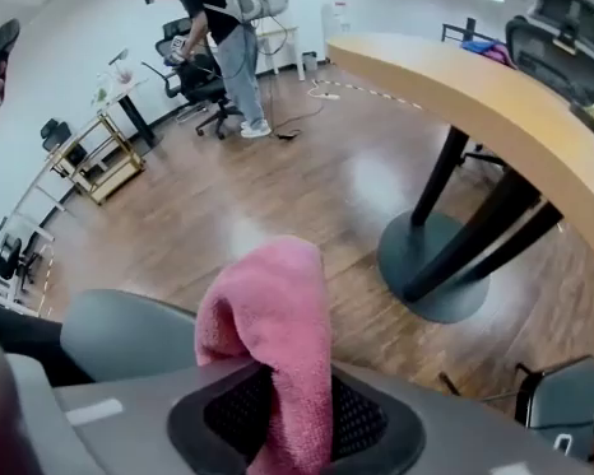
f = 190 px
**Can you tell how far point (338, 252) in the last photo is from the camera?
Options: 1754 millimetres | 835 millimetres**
835 millimetres

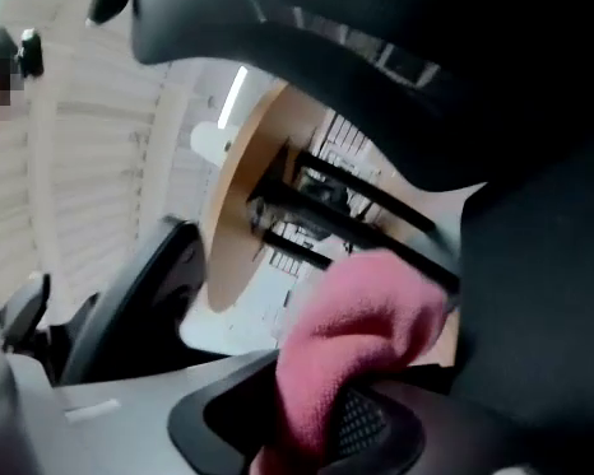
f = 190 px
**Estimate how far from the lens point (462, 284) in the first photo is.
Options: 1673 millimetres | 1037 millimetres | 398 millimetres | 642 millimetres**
642 millimetres

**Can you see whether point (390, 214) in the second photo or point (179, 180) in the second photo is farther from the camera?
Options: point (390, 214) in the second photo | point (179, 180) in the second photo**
point (179, 180) in the second photo

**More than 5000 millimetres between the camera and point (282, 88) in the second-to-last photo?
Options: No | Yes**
No

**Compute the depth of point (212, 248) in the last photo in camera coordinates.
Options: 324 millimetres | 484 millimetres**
324 millimetres

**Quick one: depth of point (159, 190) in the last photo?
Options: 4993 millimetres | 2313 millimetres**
2313 millimetres

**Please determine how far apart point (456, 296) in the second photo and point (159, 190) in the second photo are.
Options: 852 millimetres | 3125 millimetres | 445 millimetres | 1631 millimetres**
3125 millimetres

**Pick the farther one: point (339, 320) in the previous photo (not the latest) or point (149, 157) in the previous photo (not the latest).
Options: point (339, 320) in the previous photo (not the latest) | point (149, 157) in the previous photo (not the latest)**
point (149, 157) in the previous photo (not the latest)

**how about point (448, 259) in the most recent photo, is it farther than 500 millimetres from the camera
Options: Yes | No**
Yes

